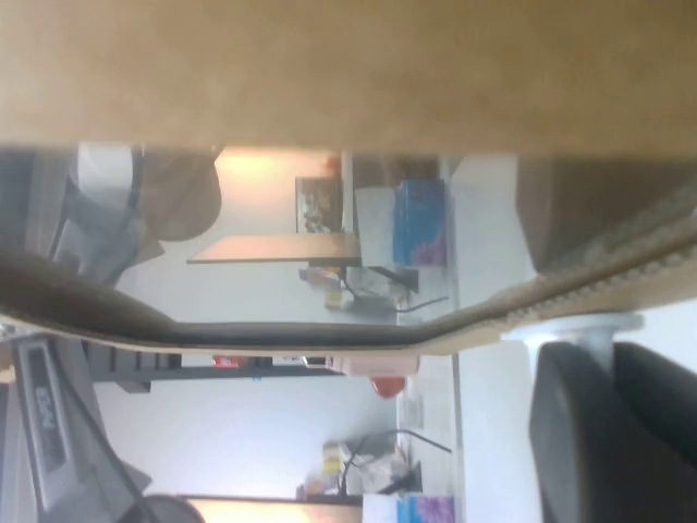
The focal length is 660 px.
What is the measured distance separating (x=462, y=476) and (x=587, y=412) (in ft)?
2.855

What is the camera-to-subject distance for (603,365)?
0.333 feet

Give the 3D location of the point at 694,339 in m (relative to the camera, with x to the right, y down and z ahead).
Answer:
(0.202, 0.040, 0.378)

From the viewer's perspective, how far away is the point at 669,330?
15.81 inches

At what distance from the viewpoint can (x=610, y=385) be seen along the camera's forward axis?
0.300 feet

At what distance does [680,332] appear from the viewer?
0.390 meters

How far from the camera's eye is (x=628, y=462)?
0.063 m

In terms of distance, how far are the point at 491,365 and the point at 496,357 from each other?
0.018 meters

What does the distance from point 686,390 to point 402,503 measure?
3.226 feet

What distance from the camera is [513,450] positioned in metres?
0.685

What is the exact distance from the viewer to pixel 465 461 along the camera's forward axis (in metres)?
0.880

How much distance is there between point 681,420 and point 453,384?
890mm

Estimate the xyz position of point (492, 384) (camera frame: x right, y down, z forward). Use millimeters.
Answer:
(177, 133, 762)

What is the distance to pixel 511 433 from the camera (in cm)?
69.0

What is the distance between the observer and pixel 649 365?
100 mm

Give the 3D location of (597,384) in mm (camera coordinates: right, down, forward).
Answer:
(36, 16, 92)
